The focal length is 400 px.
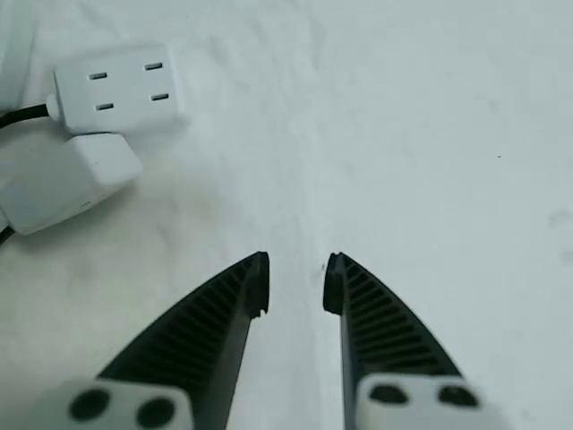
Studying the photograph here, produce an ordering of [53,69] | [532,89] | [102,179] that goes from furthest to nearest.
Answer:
1. [532,89]
2. [53,69]
3. [102,179]

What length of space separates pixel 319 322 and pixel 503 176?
0.383ft

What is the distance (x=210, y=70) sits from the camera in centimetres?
18.0

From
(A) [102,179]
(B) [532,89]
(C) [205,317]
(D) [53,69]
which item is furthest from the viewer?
(B) [532,89]

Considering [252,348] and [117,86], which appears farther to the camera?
[252,348]

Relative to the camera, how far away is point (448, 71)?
0.192m

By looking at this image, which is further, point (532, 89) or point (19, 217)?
point (532, 89)

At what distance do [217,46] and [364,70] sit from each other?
0.222 feet

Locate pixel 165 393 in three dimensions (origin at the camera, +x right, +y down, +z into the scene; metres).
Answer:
(-0.024, 0.033, 0.075)

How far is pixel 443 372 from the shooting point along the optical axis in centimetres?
8.4

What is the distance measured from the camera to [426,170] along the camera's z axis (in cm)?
19.6

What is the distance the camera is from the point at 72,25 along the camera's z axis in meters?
0.172

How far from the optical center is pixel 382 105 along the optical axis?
0.624ft

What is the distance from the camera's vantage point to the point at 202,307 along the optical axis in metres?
0.106

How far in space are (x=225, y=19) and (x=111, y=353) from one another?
161 mm

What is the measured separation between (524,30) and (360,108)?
0.289 ft

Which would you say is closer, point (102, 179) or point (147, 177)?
point (102, 179)

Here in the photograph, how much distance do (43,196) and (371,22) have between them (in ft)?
0.511

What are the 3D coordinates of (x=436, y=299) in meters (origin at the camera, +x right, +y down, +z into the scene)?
(0.071, 0.042, 0.204)

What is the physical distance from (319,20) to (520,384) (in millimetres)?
211

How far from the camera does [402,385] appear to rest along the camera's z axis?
0.254 ft

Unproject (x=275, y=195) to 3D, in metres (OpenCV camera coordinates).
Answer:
(-0.009, -0.009, 0.189)

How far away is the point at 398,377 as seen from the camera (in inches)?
3.13
